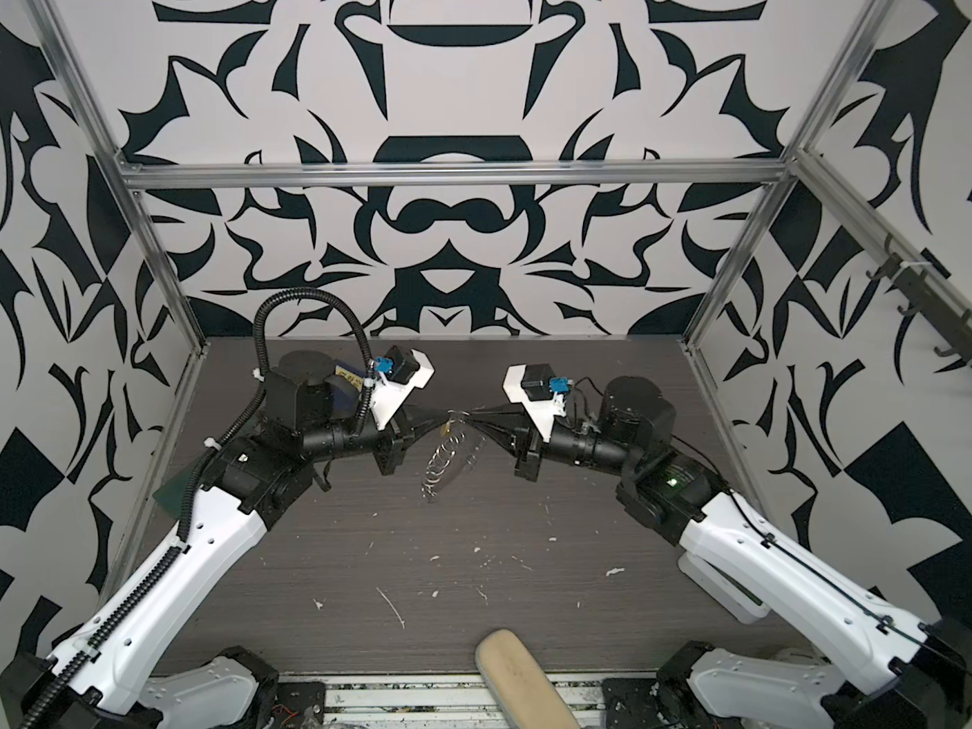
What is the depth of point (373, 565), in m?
0.898
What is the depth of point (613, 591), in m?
0.876
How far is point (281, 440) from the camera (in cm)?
53.2
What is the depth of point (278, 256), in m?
1.106
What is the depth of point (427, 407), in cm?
62.9
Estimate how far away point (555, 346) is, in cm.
125.2
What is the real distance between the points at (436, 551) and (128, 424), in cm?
63.3
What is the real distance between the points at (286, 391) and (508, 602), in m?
0.565
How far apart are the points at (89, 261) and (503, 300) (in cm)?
81.0
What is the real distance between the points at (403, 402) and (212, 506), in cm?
21.5
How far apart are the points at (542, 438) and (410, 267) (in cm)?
65.1
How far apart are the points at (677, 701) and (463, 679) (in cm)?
29.3
